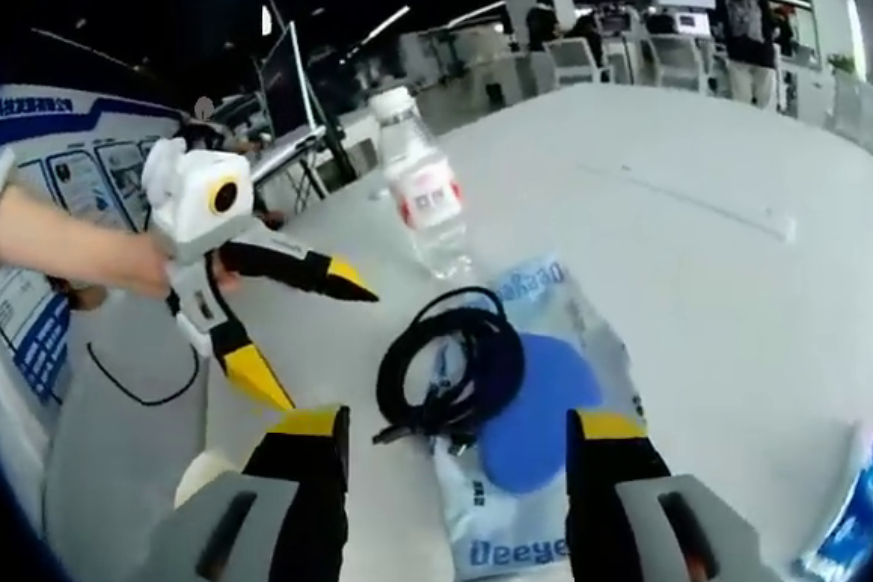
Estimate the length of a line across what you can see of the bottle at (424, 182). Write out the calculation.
Actual size ≈ 5.1 cm
Edges: (392, 196), (451, 171)
Apparent size = √((451 - 392)² + (196 - 171)²) = 64 px
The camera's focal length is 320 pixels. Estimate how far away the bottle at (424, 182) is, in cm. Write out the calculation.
Depth = focal length · actual size / apparent size = 320 · 5.1 / 64 = 25.5 cm
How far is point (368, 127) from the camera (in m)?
1.837
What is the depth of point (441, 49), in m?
3.990
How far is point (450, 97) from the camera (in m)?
4.214
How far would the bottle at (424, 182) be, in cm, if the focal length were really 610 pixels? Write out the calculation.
Depth = focal length · actual size / apparent size = 610 · 5.1 / 64 = 48.6 cm
